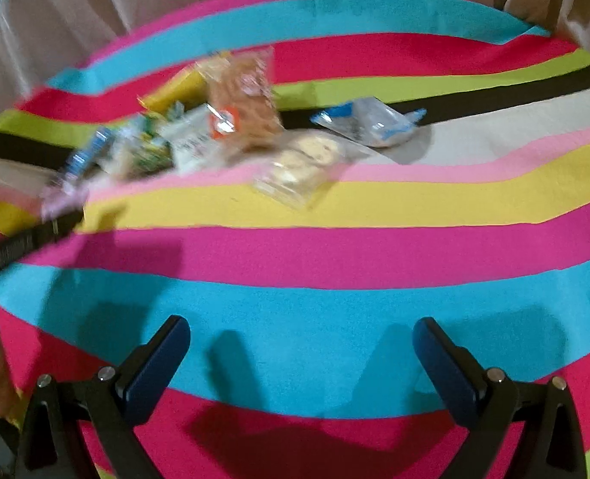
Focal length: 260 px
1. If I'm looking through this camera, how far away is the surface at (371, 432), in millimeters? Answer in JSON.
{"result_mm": 78}
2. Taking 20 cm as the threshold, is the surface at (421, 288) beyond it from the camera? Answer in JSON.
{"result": false}
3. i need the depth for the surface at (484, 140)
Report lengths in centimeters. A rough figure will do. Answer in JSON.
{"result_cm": 16}
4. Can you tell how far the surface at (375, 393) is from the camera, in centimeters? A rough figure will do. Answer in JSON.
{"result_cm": 9}
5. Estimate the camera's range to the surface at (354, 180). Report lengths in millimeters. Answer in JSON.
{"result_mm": 172}
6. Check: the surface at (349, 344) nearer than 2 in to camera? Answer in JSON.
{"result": false}
